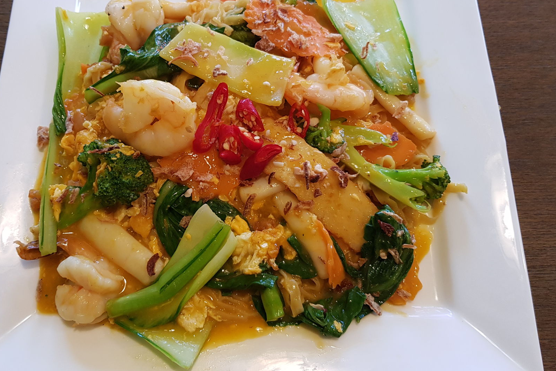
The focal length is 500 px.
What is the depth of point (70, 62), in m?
0.277
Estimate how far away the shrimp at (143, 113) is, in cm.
27.5
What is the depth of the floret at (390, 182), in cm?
27.1
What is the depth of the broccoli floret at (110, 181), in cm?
26.9
